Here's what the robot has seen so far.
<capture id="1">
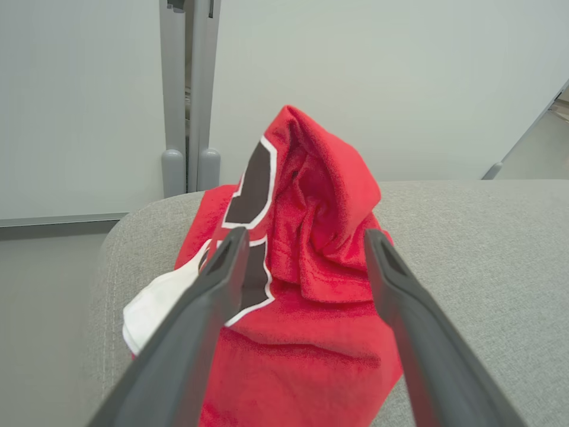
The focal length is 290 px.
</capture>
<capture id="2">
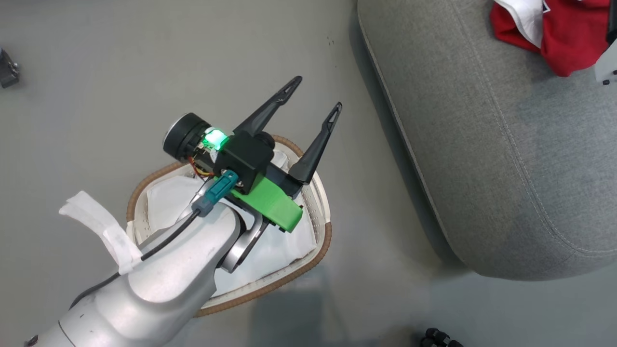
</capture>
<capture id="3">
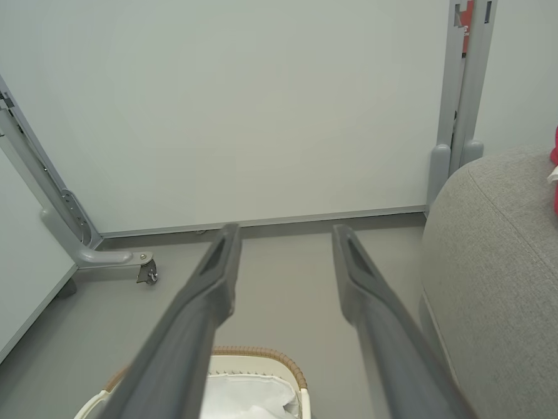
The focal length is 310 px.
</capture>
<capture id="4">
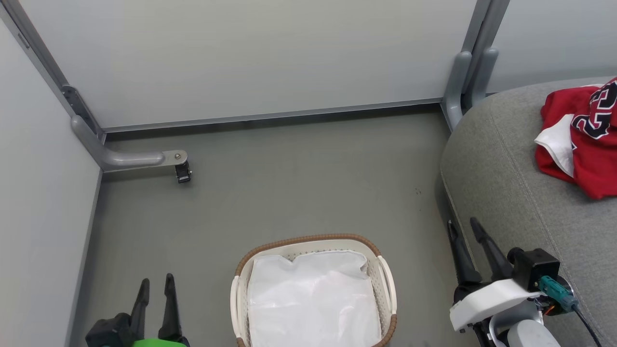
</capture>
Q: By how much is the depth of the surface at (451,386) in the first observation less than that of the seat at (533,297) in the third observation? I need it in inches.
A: 8.1 in
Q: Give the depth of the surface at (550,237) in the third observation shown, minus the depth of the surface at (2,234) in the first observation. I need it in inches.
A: -12.6 in
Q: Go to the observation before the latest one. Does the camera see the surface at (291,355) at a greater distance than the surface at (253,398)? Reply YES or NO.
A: YES
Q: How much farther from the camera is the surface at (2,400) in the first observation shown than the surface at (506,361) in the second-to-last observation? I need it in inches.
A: 5.8 in
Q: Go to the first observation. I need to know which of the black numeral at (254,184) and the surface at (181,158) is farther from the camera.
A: The surface at (181,158)
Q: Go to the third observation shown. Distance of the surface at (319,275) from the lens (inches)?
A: 29.0 in
